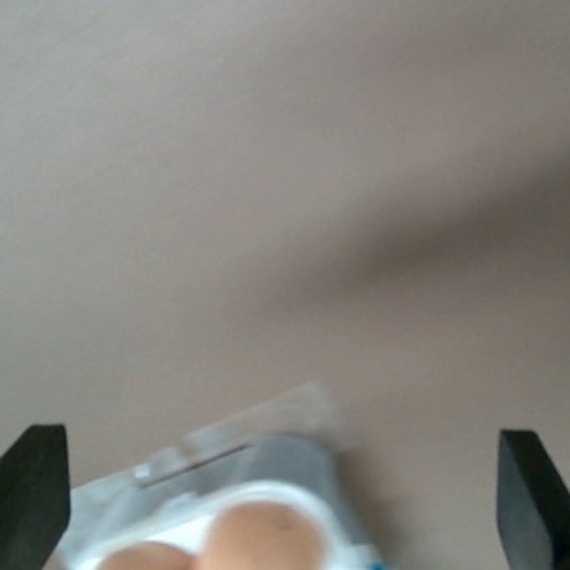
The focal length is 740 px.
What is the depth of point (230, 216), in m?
0.25
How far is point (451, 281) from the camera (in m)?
0.25
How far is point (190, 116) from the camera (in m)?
0.25
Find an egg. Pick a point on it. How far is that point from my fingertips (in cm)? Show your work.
Where the fingertips would meet: pixel (289, 445), depth ≈ 16.4 cm
Egg: pixel (260, 563), depth ≈ 24.4 cm
Ahead = object depth - fingertip depth = 24.4 - 16.4 = 8.0 cm
Right of the fingertips ≈ -1.5 cm
Down from the fingertips ≈ 6.9 cm
Total distance = sqrt(ahead^2 + right^2 + down^2) = sqrt(8.0^2 + (-1.5)^2 + 6.9^2) = 10.7 cm
